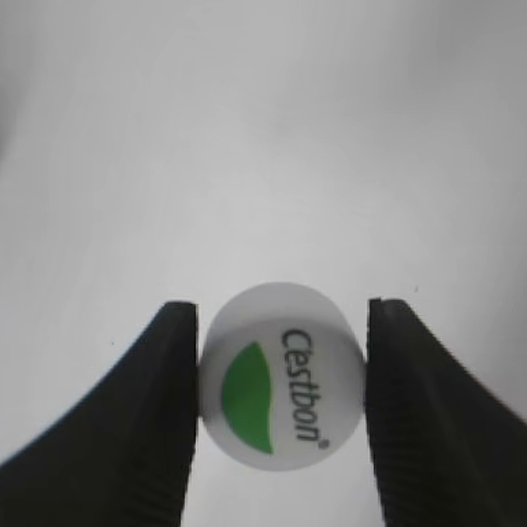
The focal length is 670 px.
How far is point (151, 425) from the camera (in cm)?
8.3
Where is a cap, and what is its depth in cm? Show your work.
Position in the image: (282, 386)
Opposite edges: (281, 282), (281, 471)
Span in the image = 471 − 282 = 189 px
Actual span ≈ 3.3 cm
Distance = focal length × actual span ÷ span in the image = 670 × 3.3 ÷ 189 = 11.7 cm
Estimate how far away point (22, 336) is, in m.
0.31
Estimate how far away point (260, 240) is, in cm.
28.6
